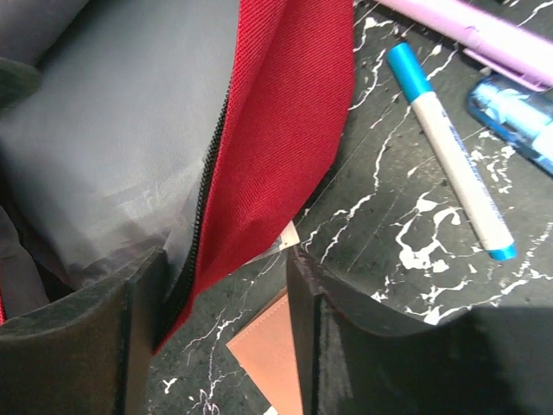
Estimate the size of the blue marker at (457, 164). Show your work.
True size ≈ 12.3 cm
Opposite edges: (397, 46), (506, 259)
Size in pixels = √((506 - 397)² + (259 - 46)²) = 239 px
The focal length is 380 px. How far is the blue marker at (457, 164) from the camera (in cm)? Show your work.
Depth = focal length · true size / size in pixels = 380 · 12.3 / 239 = 19.6 cm
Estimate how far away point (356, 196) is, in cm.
21.8
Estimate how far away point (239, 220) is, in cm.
13.2
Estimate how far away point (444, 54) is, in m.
0.20
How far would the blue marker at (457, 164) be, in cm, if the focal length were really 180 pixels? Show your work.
Depth = focal length · true size / size in pixels = 180 · 12.3 / 239 = 9.3 cm
